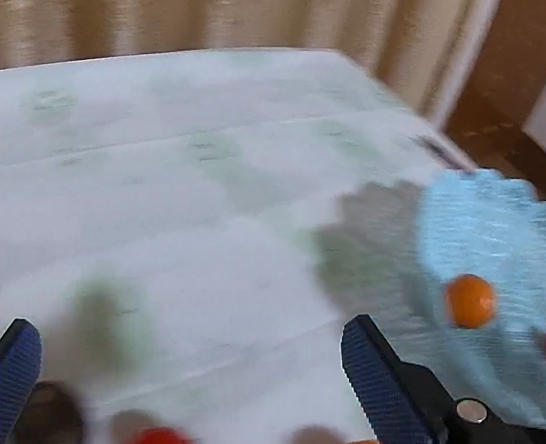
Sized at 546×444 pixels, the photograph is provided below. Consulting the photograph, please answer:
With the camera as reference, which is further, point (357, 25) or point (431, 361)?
point (357, 25)

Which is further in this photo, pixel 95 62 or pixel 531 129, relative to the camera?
pixel 531 129

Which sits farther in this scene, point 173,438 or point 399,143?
point 399,143

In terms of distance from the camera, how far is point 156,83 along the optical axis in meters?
0.382

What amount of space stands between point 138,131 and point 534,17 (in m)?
1.772

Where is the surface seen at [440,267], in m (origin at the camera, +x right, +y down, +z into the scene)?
(0.121, 0.032, 0.297)

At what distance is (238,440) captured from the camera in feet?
0.628

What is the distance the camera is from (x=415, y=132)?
0.453m

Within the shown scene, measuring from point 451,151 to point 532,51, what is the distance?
5.393 feet

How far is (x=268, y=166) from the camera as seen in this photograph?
0.342m

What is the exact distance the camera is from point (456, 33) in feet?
2.906

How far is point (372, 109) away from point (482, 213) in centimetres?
18.7

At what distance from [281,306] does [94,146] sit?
0.597 feet

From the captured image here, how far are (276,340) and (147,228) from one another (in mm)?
106

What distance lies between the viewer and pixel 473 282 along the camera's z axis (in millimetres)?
264

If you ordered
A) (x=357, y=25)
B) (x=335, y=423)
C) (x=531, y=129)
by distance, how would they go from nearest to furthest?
(x=335, y=423), (x=357, y=25), (x=531, y=129)

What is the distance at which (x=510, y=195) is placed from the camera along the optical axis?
326mm

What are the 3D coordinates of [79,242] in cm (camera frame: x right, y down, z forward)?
(-11.6, 1.3, 24.4)

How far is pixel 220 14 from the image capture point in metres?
0.582

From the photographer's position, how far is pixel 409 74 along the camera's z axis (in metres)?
0.909

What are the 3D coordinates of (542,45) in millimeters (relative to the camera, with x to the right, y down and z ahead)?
(1273, -760, 1609)

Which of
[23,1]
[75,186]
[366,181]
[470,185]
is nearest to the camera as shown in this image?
[75,186]

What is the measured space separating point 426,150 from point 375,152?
0.072 meters
